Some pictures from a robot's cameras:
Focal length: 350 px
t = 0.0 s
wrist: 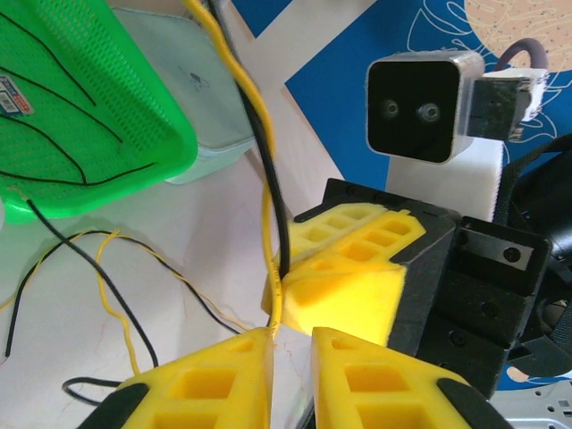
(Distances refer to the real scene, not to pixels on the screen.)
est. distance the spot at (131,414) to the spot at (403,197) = 135 mm
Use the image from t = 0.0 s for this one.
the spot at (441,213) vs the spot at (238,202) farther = The spot at (238,202)
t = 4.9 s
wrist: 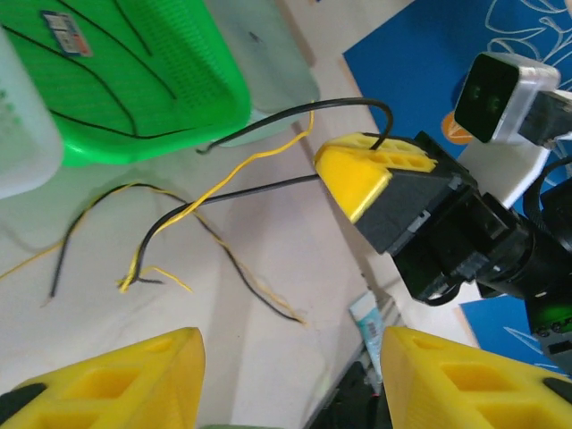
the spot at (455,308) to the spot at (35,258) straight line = 695 mm
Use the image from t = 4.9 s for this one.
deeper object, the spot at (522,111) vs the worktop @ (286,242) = The worktop @ (286,242)
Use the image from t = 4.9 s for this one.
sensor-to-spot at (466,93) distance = 206 mm
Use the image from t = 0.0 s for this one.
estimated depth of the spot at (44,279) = 349 mm
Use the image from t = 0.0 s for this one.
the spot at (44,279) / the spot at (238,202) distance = 338 mm
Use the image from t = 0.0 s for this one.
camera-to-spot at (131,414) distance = 56 mm
